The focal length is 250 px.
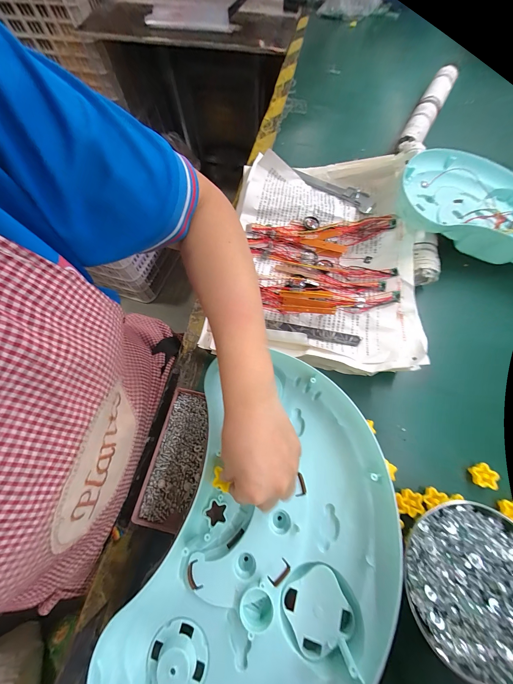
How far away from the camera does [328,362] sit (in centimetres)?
35.2

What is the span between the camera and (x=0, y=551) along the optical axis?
0.137m

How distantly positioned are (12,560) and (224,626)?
0.197 meters

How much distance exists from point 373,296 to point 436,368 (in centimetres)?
26.7

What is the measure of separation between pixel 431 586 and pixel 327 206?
0.525 meters

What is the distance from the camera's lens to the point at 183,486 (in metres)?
0.311

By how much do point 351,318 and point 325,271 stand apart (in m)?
0.090

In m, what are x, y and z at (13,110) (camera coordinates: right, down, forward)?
(-0.126, -0.120, 0.130)

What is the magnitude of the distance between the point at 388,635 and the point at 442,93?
39.91 inches

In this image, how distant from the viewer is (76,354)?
0.167 meters

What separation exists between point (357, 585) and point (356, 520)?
5.0 cm

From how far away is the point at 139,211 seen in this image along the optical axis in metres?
0.192

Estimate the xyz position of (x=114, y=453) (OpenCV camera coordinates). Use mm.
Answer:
(-130, 102, 229)

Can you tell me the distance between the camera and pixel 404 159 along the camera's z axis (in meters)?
0.420

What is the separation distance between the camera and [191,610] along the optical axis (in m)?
0.236

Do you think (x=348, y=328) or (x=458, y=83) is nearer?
(x=348, y=328)

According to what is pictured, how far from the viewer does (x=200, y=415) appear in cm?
33.9

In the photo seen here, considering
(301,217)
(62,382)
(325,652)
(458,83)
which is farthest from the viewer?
(458,83)

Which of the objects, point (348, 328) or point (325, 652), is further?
point (348, 328)

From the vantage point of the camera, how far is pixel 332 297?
38.5cm

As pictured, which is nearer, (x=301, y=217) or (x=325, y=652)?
(x=325, y=652)

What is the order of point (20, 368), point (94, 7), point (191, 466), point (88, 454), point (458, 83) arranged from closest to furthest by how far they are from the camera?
point (20, 368), point (88, 454), point (191, 466), point (458, 83), point (94, 7)

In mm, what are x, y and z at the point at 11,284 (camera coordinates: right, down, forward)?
(-138, -32, 141)
